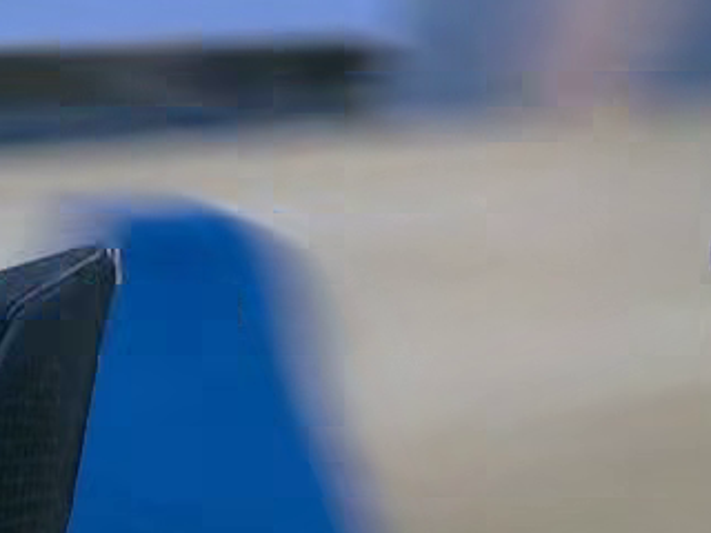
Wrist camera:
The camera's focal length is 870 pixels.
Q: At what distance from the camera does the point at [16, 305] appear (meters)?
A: The depth is 0.078m.
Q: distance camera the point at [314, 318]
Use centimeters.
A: The point at [314, 318] sits about 26.6cm away.
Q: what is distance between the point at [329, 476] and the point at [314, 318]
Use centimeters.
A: approx 5.0cm
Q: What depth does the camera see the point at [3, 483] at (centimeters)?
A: I'd say 7.2cm.
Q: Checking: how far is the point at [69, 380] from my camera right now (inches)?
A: Its depth is about 3.4in.
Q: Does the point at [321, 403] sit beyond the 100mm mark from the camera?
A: Yes
